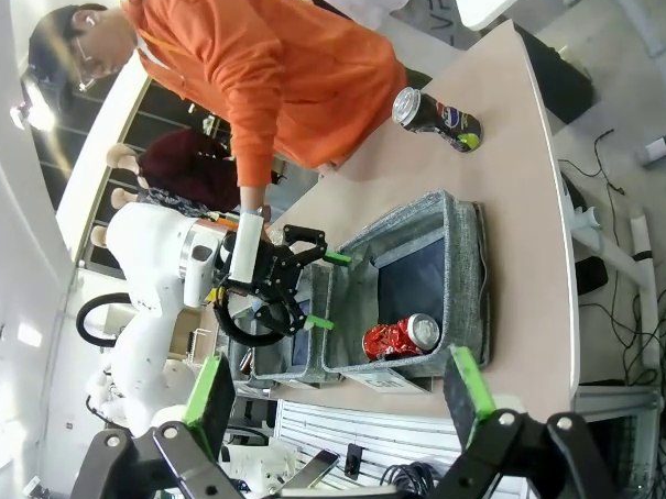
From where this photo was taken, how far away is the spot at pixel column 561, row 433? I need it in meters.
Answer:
About 0.087 meters.
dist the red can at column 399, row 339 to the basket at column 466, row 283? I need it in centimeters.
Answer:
About 14.4 centimeters.
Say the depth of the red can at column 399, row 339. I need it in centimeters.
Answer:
About 53.8 centimeters.
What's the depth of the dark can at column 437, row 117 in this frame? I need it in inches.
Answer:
About 20.3 inches.
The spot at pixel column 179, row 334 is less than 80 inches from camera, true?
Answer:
No.
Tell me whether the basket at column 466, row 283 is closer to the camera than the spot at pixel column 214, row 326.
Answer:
Yes.
